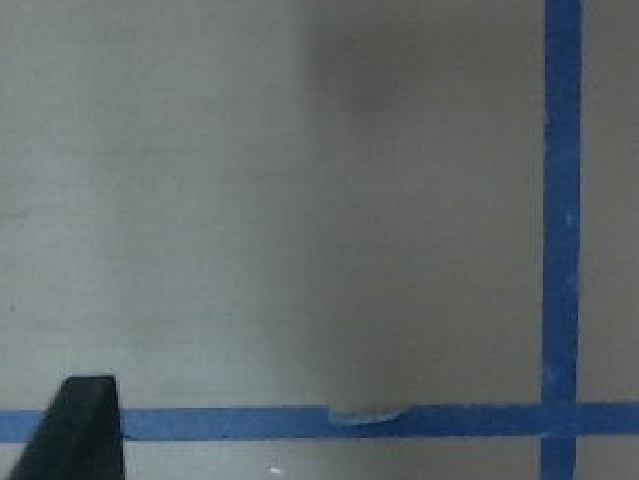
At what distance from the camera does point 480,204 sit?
0.275m

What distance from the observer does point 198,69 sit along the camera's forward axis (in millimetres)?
270

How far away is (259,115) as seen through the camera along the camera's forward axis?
0.893ft

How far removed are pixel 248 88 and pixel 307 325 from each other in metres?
0.068

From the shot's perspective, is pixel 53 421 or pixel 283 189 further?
pixel 283 189

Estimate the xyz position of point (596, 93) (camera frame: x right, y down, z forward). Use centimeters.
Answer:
(7.3, -3.8, 26.4)

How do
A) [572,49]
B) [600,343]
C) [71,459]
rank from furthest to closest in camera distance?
[600,343], [572,49], [71,459]

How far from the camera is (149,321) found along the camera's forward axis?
291 millimetres

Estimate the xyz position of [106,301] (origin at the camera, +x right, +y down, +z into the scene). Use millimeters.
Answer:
(-59, 17, 290)

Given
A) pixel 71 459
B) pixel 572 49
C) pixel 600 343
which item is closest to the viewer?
pixel 71 459

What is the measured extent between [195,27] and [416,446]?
0.132 metres

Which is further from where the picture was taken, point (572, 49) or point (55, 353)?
point (55, 353)

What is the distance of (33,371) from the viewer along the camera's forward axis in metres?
0.297

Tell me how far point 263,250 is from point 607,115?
9.9 cm

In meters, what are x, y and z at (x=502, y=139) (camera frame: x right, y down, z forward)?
(0.049, -0.027, 0.270)

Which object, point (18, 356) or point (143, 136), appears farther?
point (18, 356)

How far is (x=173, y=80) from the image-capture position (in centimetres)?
27.1

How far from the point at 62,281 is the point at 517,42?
0.141 meters

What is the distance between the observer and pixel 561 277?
0.279 meters

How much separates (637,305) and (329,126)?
0.320ft

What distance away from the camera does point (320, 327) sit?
0.288 m

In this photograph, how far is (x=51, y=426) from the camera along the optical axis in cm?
13.4

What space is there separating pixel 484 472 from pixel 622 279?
6.8cm
